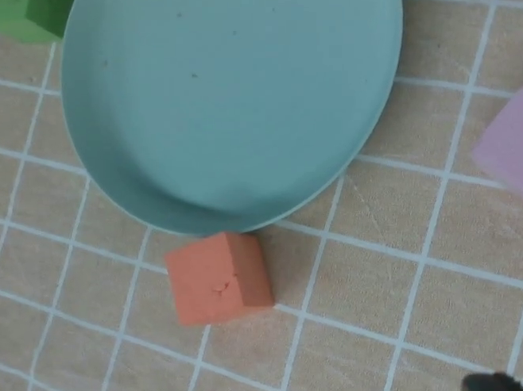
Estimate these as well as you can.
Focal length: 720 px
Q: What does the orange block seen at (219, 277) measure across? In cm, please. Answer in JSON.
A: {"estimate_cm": 4.7}
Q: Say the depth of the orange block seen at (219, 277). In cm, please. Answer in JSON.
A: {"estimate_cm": 32.7}
